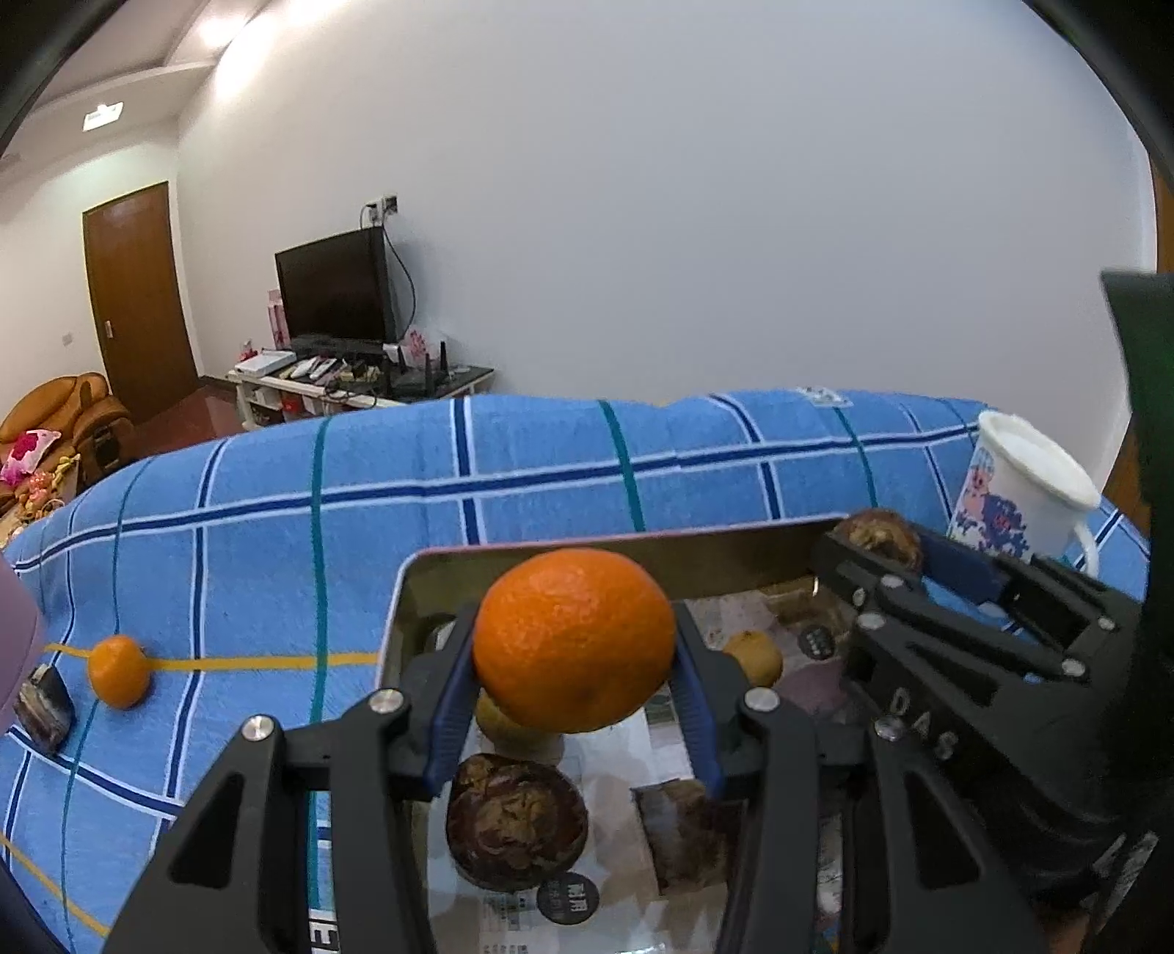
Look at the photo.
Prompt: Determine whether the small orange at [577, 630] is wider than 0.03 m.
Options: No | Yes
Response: Yes

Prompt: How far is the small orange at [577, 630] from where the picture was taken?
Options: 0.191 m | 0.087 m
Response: 0.087 m

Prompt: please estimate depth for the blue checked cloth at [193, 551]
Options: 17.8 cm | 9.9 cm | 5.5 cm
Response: 17.8 cm

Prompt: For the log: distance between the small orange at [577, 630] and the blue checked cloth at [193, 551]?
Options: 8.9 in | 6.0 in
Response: 8.9 in

